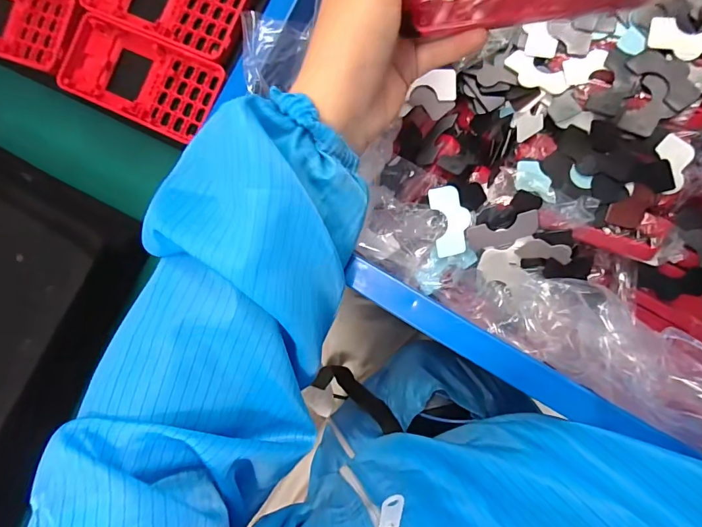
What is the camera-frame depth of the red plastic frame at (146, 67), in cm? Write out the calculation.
Edge pixels: (70, 46), (212, 109)
Actual size across the line of sight ~ 11.8 cm
Size in the image = sqrt((212 - 70)**2 + (109 - 46)**2) = 155 px
Focal length ~ 400 px
Distance from the camera = focal length * actual size / size in the image = 400 * 11.8 / 155 = 30.5 cm
